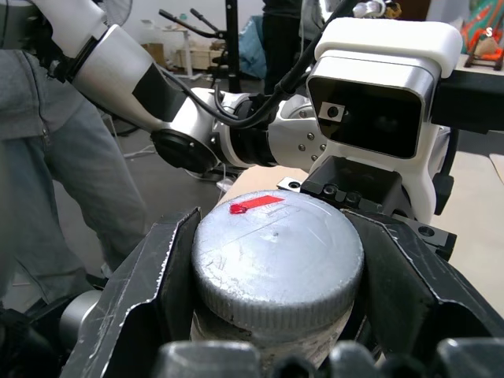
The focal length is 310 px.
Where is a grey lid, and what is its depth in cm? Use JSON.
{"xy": [279, 265], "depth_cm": 7.6}
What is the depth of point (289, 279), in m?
0.072
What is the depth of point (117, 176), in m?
0.870
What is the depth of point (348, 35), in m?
0.112
